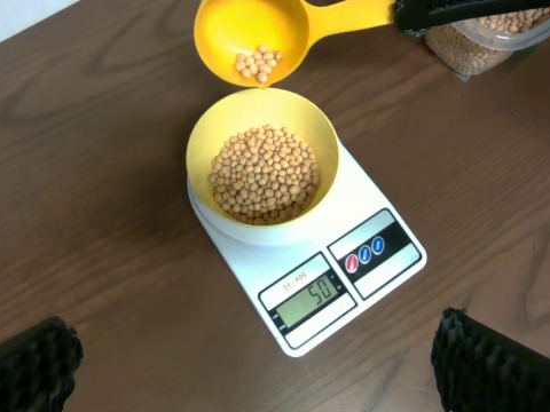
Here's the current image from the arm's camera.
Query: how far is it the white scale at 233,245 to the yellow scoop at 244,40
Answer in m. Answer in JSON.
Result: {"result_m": 0.171}
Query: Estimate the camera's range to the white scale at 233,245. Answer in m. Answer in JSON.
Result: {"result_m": 0.325}
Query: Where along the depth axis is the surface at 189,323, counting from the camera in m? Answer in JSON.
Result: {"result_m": 0.326}
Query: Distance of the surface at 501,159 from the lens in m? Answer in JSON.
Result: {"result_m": 0.386}
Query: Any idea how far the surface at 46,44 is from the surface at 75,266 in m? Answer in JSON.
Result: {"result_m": 0.277}
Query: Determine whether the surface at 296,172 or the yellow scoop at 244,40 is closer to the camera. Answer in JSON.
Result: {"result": "yellow scoop at 244,40"}
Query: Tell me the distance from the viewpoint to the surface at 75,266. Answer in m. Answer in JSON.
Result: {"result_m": 0.340}
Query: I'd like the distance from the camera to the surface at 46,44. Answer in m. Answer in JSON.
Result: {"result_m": 0.426}
